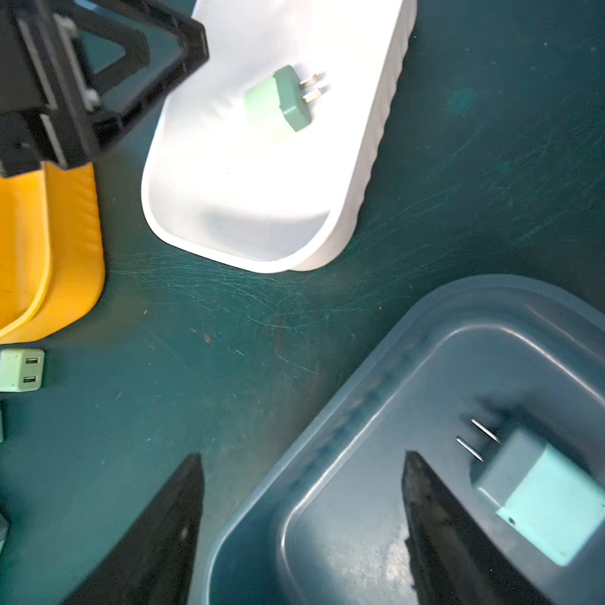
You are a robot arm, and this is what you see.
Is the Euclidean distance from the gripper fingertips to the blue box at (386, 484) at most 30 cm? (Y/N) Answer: Y
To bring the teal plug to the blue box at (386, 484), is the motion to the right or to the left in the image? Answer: left
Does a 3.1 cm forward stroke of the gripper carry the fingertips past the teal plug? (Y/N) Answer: N
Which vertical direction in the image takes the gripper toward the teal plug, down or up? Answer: down
